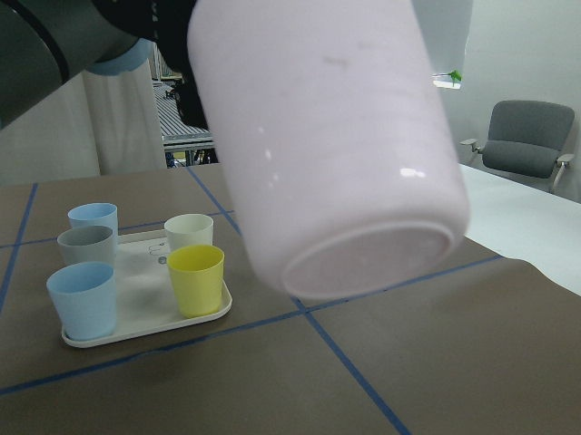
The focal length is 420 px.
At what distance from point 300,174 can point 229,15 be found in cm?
7.0

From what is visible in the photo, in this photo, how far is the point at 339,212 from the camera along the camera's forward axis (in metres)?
0.14

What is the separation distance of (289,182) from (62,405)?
0.44 m

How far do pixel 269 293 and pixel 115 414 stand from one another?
270mm

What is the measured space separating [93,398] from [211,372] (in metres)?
0.13

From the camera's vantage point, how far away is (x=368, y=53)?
0.493ft

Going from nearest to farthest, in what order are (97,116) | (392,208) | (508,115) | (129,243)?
(392,208) → (129,243) → (97,116) → (508,115)

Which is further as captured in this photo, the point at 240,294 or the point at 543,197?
the point at 543,197

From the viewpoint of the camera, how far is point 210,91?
174 millimetres

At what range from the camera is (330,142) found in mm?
144

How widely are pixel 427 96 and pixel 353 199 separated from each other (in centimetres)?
5.4

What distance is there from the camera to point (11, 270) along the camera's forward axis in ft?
2.29

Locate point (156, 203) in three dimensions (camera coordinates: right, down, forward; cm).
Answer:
(-31.8, -3.0, 99.0)

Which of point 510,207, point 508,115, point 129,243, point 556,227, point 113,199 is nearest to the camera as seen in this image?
point 129,243

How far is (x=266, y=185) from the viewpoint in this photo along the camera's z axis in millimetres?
154

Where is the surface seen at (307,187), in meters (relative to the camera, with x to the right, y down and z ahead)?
(0.005, -0.010, 0.145)

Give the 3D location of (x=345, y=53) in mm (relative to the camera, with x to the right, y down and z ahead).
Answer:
(19, -58, 149)

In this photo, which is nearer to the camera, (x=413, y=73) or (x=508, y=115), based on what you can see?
(x=413, y=73)

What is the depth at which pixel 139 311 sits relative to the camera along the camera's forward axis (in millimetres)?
593

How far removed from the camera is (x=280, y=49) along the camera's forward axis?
152 mm

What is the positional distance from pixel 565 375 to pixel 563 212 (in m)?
0.91

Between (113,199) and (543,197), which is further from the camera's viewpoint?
(543,197)

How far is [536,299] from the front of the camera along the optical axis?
629 mm
